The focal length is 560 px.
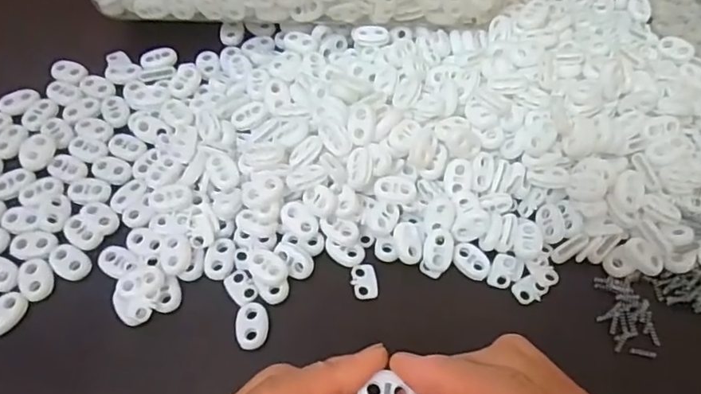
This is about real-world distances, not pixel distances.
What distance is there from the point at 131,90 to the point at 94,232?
0.10 metres

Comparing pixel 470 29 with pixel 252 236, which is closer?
pixel 252 236

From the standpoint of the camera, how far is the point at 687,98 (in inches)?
12.49

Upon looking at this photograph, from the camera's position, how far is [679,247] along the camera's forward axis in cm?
28.2

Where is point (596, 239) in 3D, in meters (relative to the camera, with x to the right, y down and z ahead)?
(0.129, 0.022, 0.287)

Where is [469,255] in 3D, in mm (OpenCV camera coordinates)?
(63, 31, 291)

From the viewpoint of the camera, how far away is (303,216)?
294mm

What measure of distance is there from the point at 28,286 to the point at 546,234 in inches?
10.50

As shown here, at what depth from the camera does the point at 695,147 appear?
12.43 inches

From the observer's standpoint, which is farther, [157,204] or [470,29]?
[470,29]

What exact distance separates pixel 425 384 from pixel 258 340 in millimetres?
101

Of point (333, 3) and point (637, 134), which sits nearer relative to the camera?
point (637, 134)

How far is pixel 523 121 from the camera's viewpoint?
301 millimetres

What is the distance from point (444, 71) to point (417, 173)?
6.5 cm

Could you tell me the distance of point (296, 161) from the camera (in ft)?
0.98

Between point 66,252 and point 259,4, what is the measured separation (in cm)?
17.8

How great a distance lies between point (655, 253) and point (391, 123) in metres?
0.15

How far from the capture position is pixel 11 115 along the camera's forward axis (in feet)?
1.11

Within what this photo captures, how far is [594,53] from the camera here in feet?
1.05

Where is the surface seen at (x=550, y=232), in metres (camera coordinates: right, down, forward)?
(0.107, 0.019, 0.294)

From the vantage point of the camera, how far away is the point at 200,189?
30.8 cm
